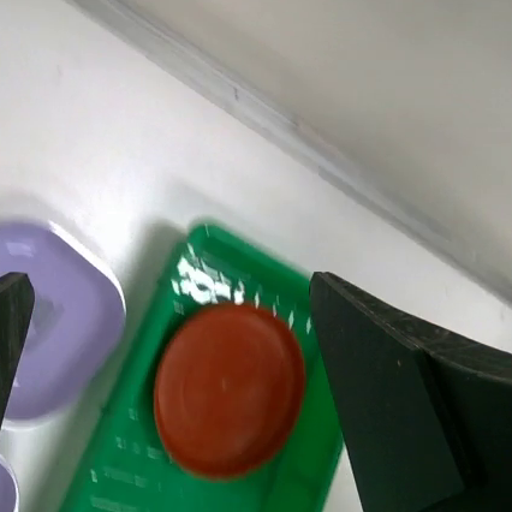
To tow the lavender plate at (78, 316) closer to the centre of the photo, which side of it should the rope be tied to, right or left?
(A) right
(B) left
A
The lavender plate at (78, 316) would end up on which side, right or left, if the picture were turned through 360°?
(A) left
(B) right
A
